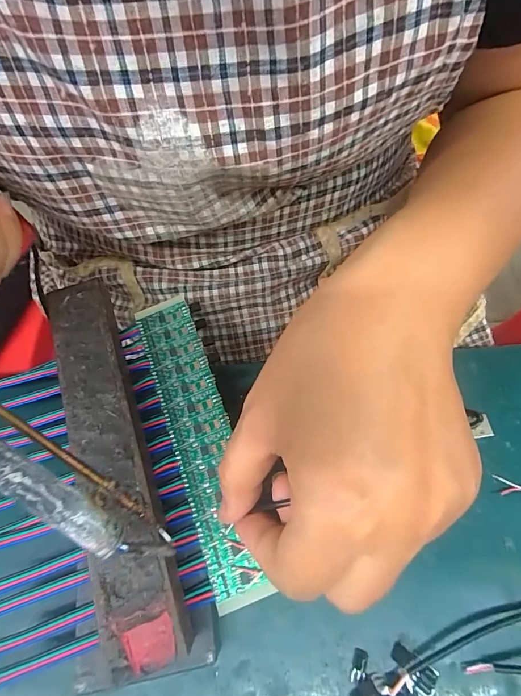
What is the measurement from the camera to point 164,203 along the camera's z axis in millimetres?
181

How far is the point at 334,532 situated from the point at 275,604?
0.101 meters

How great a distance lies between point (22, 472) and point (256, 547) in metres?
0.090

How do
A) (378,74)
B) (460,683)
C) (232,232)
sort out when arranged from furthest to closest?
(232,232)
(460,683)
(378,74)

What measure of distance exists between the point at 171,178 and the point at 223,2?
0.062m

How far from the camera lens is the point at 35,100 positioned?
0.142 metres

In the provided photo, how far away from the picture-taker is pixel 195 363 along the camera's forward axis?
0.215 meters

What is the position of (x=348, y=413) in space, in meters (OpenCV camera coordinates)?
(0.027, 0.021, 0.118)

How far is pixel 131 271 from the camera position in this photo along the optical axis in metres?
0.259

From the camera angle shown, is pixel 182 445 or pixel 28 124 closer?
pixel 28 124

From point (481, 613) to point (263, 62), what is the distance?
0.250m

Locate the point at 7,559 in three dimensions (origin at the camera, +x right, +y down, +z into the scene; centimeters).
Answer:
(-13.1, 10.9, 19.2)

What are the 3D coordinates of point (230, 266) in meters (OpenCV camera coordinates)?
(-0.021, -0.056, 0.261)

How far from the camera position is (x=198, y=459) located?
193 millimetres

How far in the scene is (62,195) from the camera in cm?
18.0

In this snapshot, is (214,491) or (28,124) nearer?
(28,124)

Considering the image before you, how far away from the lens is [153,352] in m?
0.221

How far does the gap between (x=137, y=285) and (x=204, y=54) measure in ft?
0.515

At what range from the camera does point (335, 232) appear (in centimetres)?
26.3

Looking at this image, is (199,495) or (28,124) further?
(199,495)

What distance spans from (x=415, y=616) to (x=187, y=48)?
255mm

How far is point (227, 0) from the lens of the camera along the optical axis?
0.120 metres

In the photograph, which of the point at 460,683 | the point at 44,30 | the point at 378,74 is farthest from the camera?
the point at 460,683
